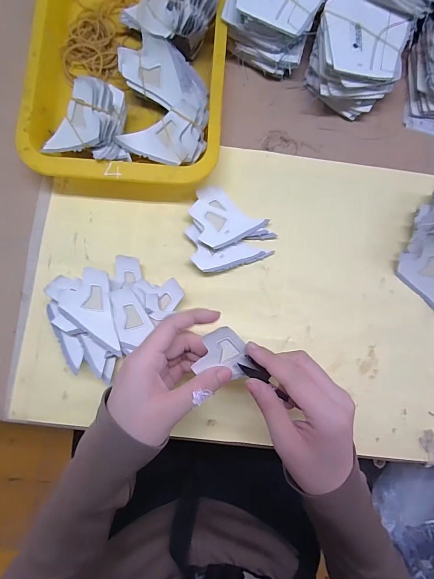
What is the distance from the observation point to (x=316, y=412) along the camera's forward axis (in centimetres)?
23.8

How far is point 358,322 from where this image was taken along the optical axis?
35.2 cm

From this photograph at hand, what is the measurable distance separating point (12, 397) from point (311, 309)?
12.45 inches

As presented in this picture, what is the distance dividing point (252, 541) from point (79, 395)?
0.834ft

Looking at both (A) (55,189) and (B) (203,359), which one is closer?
(B) (203,359)

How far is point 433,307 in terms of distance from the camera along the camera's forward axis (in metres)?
0.35

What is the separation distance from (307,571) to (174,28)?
2.019 feet

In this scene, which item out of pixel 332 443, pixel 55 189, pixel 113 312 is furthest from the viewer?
pixel 55 189

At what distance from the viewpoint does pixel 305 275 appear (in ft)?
1.18

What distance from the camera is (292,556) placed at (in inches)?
15.06

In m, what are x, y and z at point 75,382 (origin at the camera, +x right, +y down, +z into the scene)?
(-0.144, 0.095, 0.339)

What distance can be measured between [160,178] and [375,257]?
9.69 inches

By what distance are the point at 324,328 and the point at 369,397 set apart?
0.277ft

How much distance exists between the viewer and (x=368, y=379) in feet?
1.12

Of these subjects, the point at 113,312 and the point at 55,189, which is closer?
the point at 113,312

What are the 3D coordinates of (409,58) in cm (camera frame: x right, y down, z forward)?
(22.5, -26.9, 38.8)

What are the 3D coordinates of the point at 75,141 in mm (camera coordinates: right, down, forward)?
(-142, -148, 340)

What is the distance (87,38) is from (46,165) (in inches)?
6.73

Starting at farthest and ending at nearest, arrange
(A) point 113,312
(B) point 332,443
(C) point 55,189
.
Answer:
(C) point 55,189
(A) point 113,312
(B) point 332,443

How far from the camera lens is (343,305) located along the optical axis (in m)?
0.35

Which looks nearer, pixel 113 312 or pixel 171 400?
pixel 171 400

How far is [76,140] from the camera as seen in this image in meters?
0.34

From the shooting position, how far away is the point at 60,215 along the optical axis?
0.36 m
